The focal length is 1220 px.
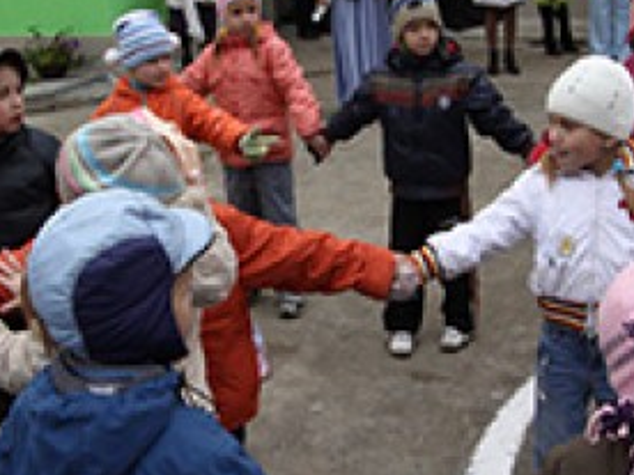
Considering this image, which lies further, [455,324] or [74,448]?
[455,324]

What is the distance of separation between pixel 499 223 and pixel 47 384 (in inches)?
82.7

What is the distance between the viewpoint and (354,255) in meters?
3.78

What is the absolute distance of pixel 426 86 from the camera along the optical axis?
20.6 ft

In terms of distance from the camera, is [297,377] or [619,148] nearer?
[619,148]

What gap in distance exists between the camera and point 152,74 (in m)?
6.13

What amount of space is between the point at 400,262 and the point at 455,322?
2.68 metres

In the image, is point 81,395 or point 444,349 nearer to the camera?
point 81,395

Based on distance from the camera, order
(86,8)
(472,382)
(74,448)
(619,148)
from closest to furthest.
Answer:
(74,448), (619,148), (472,382), (86,8)

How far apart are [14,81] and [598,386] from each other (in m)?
2.48

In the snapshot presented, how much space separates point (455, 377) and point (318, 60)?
31.8 feet

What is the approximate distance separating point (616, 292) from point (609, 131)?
5.63 feet

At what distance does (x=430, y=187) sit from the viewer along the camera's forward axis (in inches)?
251

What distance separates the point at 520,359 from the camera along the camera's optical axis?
20.5ft

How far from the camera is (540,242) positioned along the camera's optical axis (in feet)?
14.0

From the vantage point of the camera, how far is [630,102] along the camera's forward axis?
4.10 meters

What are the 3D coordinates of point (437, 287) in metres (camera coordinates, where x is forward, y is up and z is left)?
(7.39, -0.31, -0.73)

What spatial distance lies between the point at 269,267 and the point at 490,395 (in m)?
2.44

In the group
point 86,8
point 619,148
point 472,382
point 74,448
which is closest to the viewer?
point 74,448

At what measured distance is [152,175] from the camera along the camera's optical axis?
11.1 feet

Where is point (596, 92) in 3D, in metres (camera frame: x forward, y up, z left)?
(4.06, 0.47, -0.92)

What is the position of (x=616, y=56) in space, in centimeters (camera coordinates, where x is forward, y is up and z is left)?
(1358, 198, -329)

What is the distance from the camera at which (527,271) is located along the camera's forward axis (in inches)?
293
